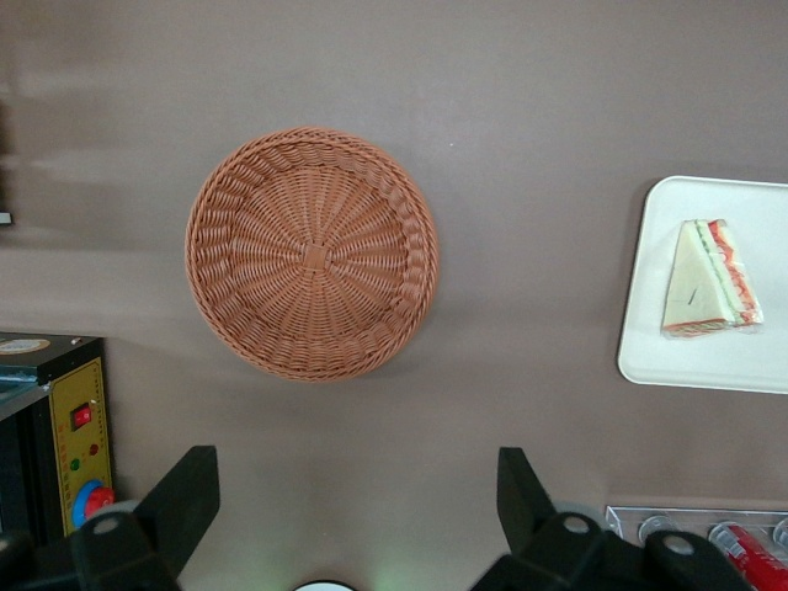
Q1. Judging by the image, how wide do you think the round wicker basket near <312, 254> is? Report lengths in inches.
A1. 11.4

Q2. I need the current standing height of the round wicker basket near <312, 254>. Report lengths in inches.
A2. 2.1

